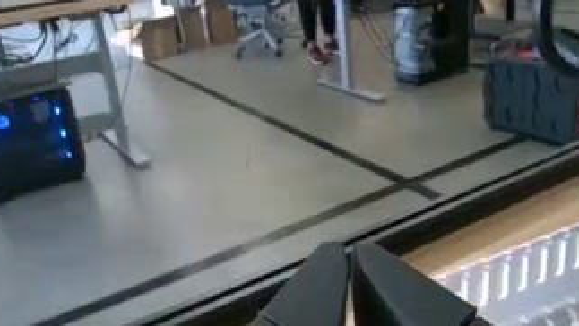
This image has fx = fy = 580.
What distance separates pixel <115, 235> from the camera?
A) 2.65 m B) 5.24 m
A) 2.65 m
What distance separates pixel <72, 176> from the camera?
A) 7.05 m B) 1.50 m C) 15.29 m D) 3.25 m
D) 3.25 m
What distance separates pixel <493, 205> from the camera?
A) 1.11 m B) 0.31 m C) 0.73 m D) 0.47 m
D) 0.47 m
